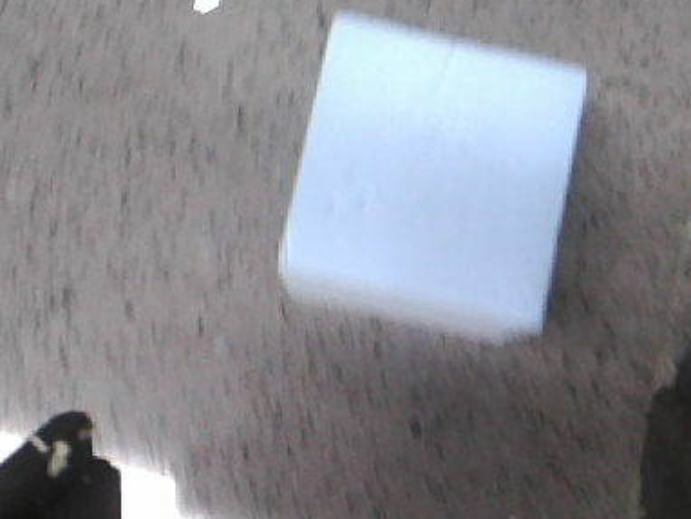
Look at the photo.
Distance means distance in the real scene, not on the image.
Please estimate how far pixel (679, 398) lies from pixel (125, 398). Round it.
approx. 17 centimetres
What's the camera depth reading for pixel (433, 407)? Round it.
approx. 25 centimetres
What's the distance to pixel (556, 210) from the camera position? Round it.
approx. 20 centimetres
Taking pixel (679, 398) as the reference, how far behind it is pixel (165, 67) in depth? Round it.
approx. 15 centimetres
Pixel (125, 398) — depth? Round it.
approx. 25 centimetres
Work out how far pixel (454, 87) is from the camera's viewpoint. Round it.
approx. 20 centimetres
